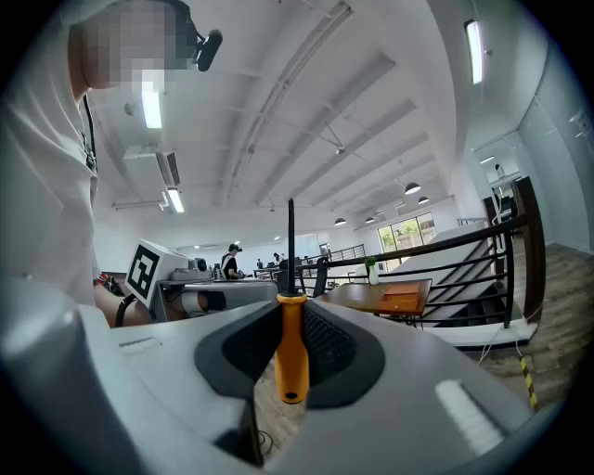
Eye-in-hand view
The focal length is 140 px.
Q: Depth reading at the point at (x=395, y=143)? (in metres) Roughly is fine. Answer in a sentence.
A: Measured from the camera, the point at (x=395, y=143) is 3.4 meters away.
Q: How much farther than the point at (x=389, y=128) is the point at (x=211, y=241) from the camera? (in metres) Roughly is fine. Answer in a sentence.
A: Seen from the camera, the point at (x=211, y=241) lies further off than the point at (x=389, y=128) by about 2.3 meters.
Q: distance from camera to the point at (x=396, y=181)? (in metres) Roughly is fine. Answer in a sentence.
A: The estimated depth of the point at (x=396, y=181) from the camera is 5.3 meters.
Q: Out of the point at (x=340, y=241) and the point at (x=195, y=118), which is closer in? Answer in a sentence.
A: Weighing the point at (x=340, y=241) against the point at (x=195, y=118) for camera distance, the nearer is the point at (x=195, y=118).
Q: Depth of the point at (x=305, y=182) from the viewer? (in metres) Roughly is fine. Answer in a sentence.
A: Measured from the camera, the point at (x=305, y=182) is 5.2 meters away.
Q: Distance from the point at (x=389, y=128) to the point at (x=195, y=118)? (in metres) Roughly is fine. Reply in plain English.
A: Straight-line distance, the point at (x=195, y=118) to the point at (x=389, y=128): 4.5 meters.
